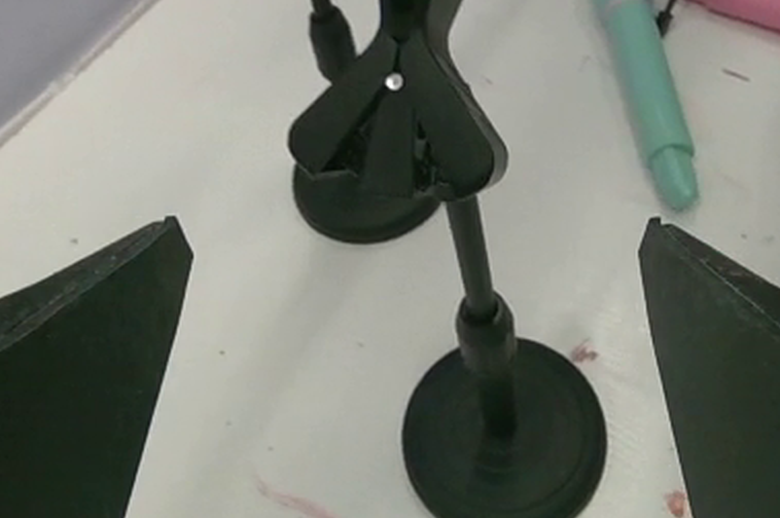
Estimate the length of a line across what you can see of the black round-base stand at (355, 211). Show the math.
Physical size ≈ 8.8 cm
Edge pixels: (292, 193), (415, 228)
Apparent size = √((415 − 292)² + (228 − 193)²) = 128 px
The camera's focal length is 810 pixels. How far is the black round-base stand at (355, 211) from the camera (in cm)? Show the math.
Distance = focal length × physical size / apparent size = 810 × 8.8 / 128 = 55.7 cm
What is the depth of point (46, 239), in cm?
56.2
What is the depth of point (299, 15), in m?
0.69
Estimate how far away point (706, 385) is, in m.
0.11
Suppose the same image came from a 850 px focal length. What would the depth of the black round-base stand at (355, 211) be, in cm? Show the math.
Distance = focal length × physical size / apparent size = 850 × 8.8 / 128 = 58.4 cm
